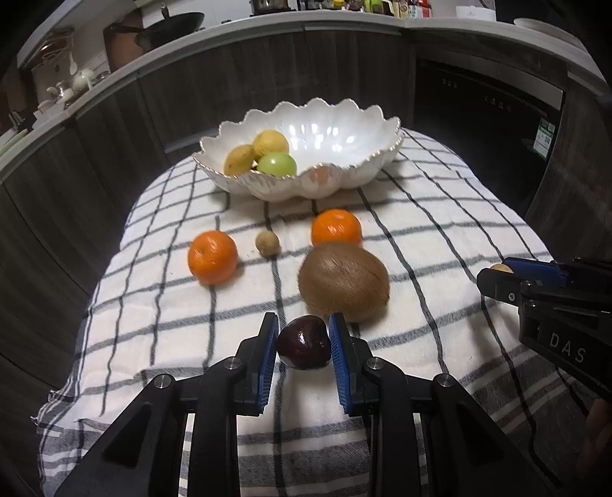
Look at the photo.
[request] Let me know the depth of the spot at pixel column 242, row 203. Tell me briefly.
[reply] About 28.7 centimeters from the camera.
[request] So how far away from us is the spot at pixel column 498, row 208 in this picture? Tell me briefly.
[reply] Close to 23.5 centimeters.
[request] Need depth of the spot at pixel column 258, row 354 from the camera. Tell me briefly.
[reply] Estimated at 8.2 centimeters.
